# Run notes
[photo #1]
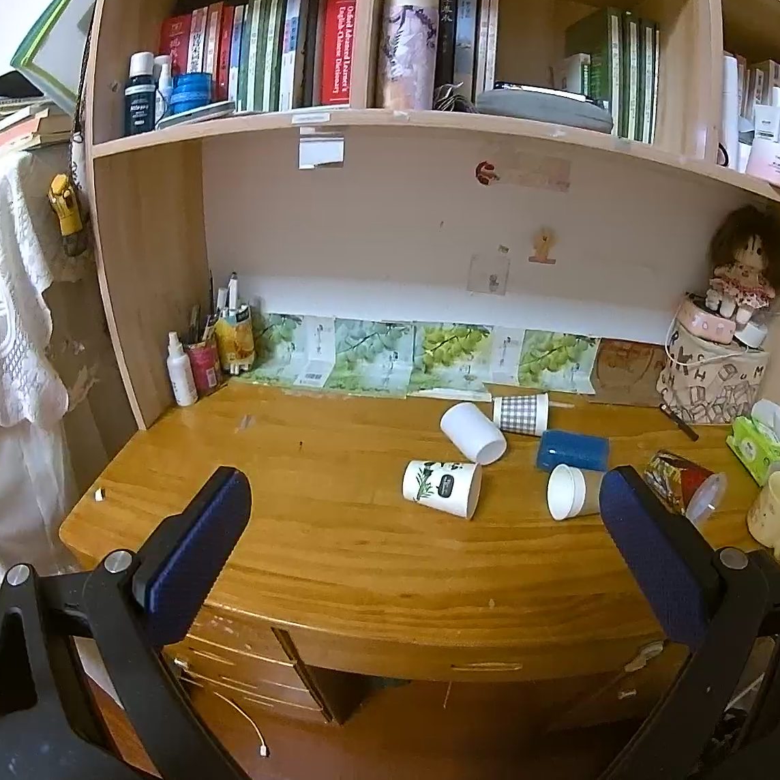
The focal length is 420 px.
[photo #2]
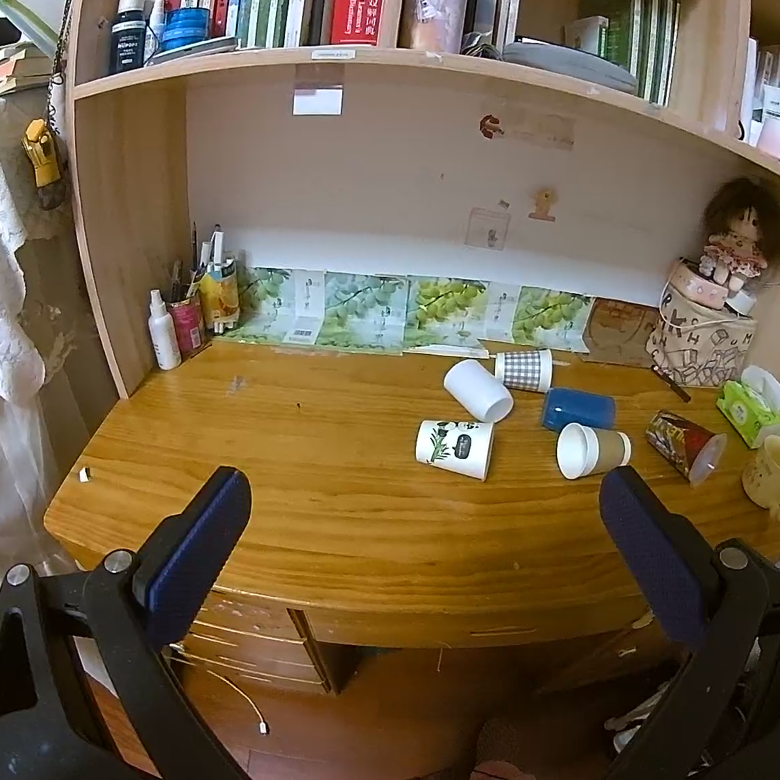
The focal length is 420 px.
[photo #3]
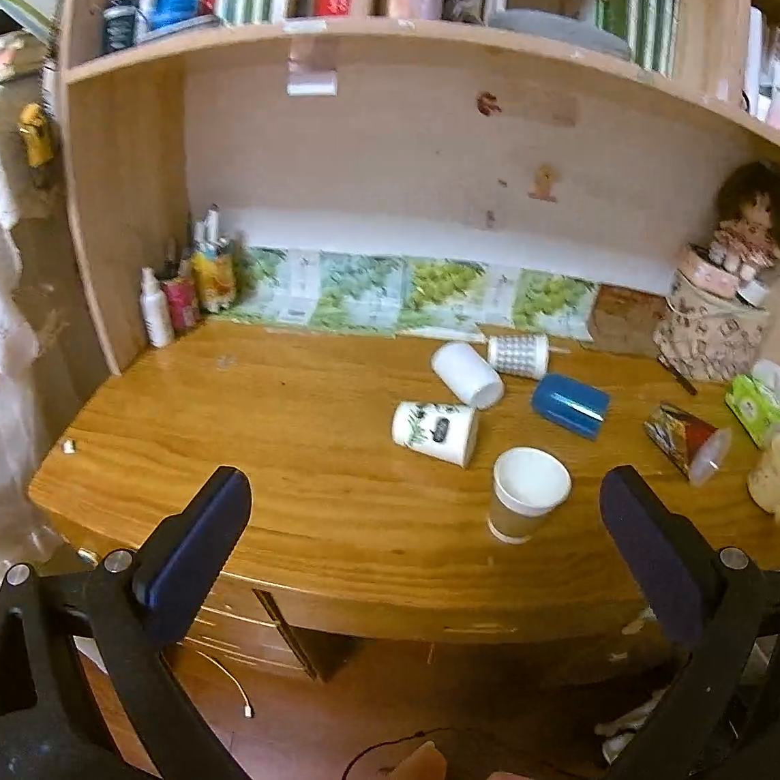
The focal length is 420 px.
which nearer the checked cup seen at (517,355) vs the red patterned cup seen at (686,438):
the red patterned cup
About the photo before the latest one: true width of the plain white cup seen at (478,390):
6.2 cm
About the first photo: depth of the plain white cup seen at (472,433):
57.6 cm
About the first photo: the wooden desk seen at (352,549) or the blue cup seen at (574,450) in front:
the wooden desk
